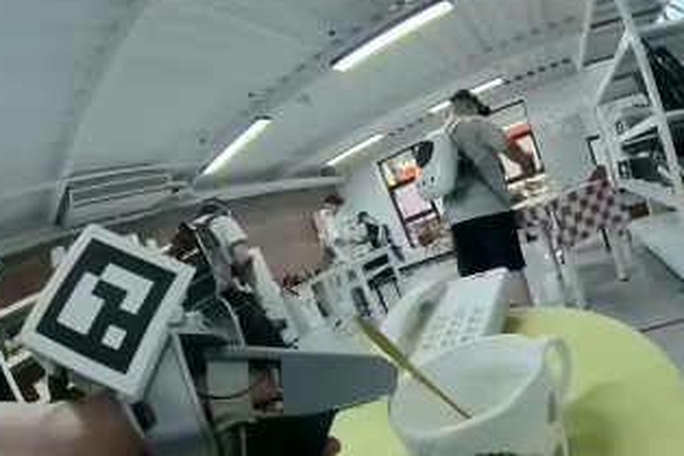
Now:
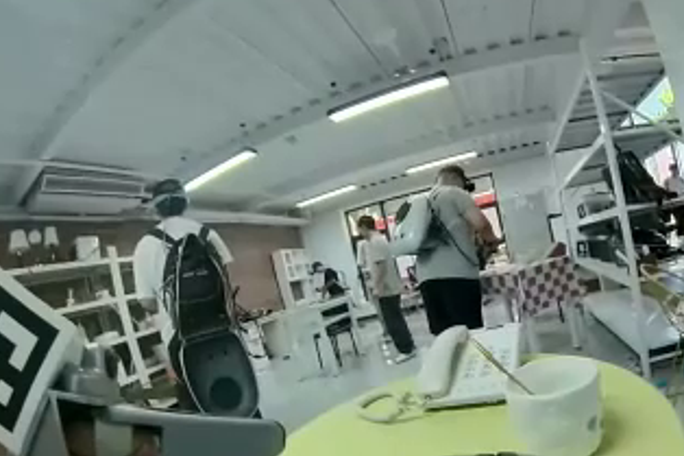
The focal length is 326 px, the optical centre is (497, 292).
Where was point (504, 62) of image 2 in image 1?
out of view
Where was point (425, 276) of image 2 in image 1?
[456, 218]
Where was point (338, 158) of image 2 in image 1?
[358, 108]
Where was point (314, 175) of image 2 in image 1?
[338, 131]
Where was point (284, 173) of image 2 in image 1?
[306, 134]
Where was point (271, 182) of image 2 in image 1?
[295, 145]
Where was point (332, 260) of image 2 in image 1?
[373, 212]
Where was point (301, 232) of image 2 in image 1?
[338, 189]
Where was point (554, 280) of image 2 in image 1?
[592, 207]
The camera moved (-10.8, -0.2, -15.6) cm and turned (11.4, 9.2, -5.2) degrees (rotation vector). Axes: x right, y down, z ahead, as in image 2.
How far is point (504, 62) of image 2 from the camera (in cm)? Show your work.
Match in image 1: out of view, so can't triangulate
Depth ≈ 272.3 cm
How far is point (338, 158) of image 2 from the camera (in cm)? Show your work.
Match in image 1: (358, 108)
Lens distortion: too large to triangulate
Depth ≈ 416.1 cm
